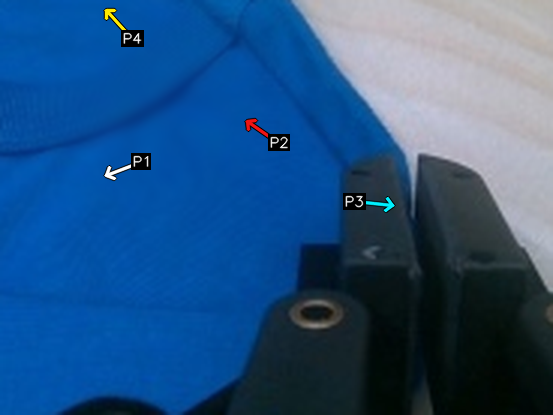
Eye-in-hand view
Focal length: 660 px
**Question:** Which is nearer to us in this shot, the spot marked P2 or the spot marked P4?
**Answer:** The spot marked P2.

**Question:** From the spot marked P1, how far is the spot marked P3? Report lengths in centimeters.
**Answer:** 5.1 cm.

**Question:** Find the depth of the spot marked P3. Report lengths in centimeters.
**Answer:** 8.4 cm.

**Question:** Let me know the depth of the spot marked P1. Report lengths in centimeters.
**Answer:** 11.1 cm.

